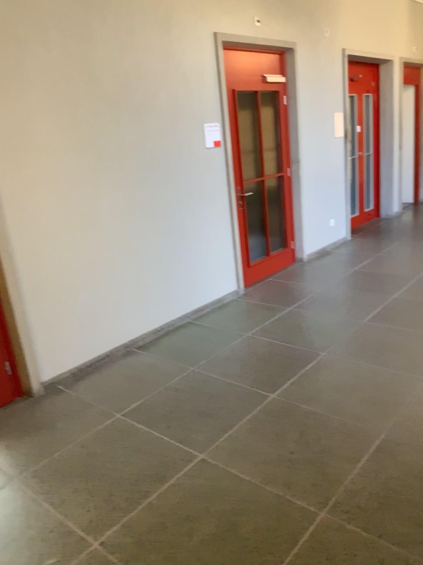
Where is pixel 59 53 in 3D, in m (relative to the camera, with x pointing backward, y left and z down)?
(-3.09, 1.00, -1.48)

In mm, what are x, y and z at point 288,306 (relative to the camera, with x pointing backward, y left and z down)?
(-4324, -724, 282)

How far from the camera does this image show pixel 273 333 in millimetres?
3807

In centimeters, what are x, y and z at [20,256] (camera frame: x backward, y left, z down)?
(-302, 123, -13)

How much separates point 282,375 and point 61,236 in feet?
5.88

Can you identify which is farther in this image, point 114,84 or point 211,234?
point 211,234

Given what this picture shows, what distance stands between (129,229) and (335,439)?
86.2 inches

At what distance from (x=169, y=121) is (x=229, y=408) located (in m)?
2.40

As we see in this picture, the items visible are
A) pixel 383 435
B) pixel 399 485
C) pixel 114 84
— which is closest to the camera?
pixel 399 485

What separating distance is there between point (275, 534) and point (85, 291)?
218 centimetres

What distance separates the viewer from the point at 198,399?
296 centimetres

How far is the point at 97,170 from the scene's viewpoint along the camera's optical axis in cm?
342

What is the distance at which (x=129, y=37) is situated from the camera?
3.50m

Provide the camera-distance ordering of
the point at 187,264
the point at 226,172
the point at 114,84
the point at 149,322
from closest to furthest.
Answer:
the point at 114,84 < the point at 149,322 < the point at 187,264 < the point at 226,172

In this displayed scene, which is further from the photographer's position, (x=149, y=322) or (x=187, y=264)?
(x=187, y=264)

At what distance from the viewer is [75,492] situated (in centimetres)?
225

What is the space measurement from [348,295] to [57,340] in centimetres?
265

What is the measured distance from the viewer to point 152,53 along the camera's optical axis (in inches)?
145

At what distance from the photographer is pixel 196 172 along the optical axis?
167 inches

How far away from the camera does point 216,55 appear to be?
425 cm

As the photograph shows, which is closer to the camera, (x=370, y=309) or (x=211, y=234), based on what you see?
(x=370, y=309)

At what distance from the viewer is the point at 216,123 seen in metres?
4.36

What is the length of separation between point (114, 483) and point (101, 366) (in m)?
1.37
